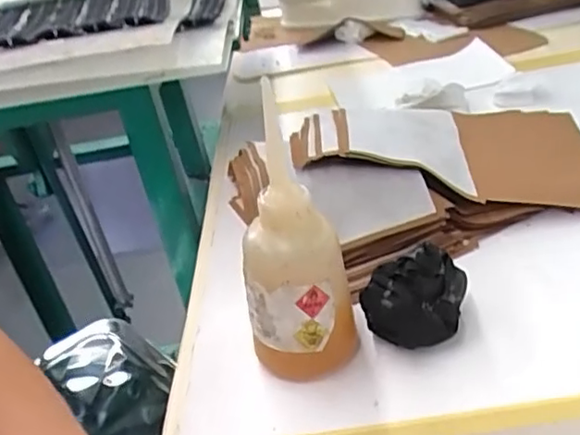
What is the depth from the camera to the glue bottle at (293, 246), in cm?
36.4
